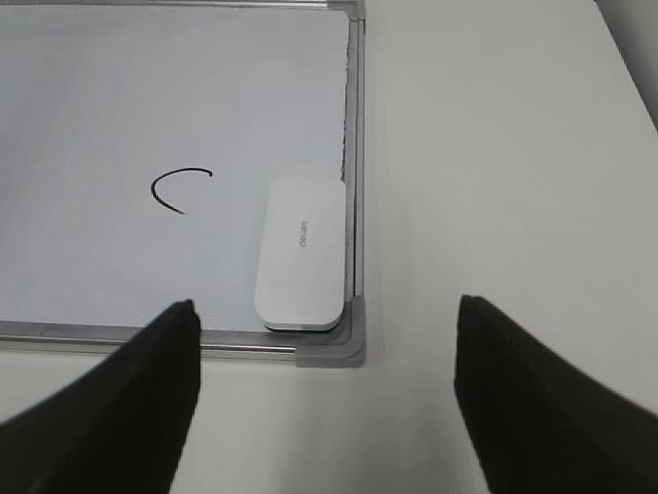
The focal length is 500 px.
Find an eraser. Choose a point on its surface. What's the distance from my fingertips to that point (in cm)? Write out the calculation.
Where the fingertips would meet: at (326, 334), depth ≈ 12.1 cm
Eraser: at (300, 255), depth ≈ 38.3 cm
Forward = object depth − fingertip depth = 38.3 − 12.1 = 26.2 cm
Right of the fingertips ≈ -2.2 cm
Down from the fingertips ≈ -0.4 cm
Distance = √(forward² + right² + down²) = √(26.2² + (-2.2)² + (-0.4)²) = 26.3 cm
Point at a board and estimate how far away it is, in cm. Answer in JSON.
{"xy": [103, 122], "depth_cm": 49.5}
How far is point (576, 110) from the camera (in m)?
0.508
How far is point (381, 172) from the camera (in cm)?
45.7
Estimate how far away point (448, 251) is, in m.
0.404
